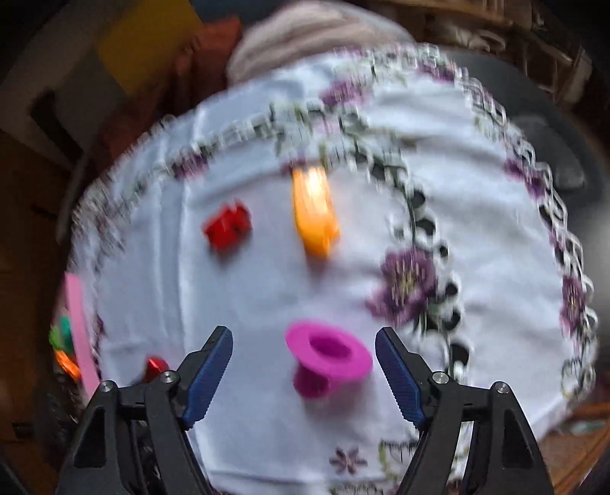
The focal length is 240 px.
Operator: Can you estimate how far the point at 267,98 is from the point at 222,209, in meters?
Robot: Approximately 0.172 m.
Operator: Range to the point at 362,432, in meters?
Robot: Approximately 0.139 m.
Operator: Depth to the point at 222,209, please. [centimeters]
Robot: Approximately 22.1 cm.
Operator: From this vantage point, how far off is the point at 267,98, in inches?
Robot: Approximately 9.8 in.
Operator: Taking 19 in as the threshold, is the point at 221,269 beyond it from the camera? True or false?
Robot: False.
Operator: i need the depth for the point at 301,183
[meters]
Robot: Approximately 0.180 m.
